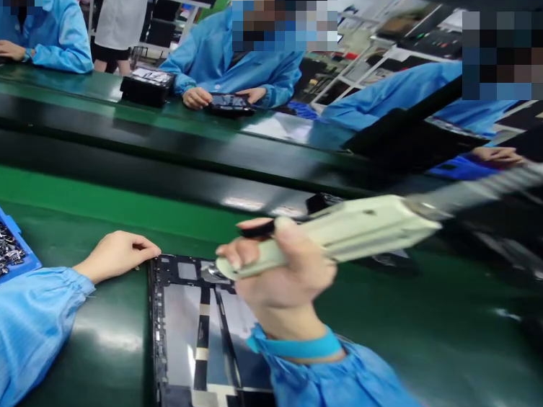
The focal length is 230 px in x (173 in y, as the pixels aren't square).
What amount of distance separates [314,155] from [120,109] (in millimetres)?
765

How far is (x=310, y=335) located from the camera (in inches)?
9.33

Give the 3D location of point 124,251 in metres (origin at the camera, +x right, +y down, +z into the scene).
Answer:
(-0.149, 0.077, 0.244)

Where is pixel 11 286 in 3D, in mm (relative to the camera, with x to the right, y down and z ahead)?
(-222, 111, 131)

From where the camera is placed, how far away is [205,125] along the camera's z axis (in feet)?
3.138

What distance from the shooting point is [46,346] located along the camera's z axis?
0.421 feet

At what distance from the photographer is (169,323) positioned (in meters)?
0.256

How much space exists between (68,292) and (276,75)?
1.418 metres

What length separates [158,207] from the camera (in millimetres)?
458

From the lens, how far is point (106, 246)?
0.241 m

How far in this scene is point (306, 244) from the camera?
0.666 feet

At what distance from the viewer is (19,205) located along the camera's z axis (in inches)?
9.53

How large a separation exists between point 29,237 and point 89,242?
97mm

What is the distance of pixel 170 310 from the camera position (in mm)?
270

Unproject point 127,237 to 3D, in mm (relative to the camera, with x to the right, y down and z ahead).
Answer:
(-158, 57, 266)
